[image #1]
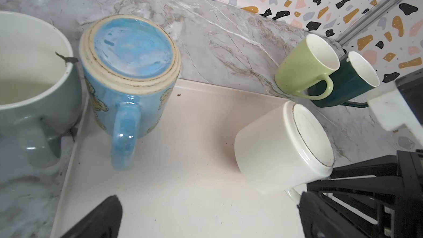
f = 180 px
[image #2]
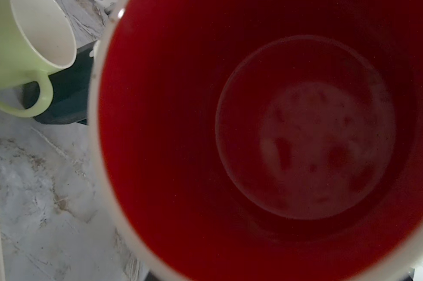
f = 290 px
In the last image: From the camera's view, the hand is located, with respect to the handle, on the right.
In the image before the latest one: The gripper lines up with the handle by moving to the left.
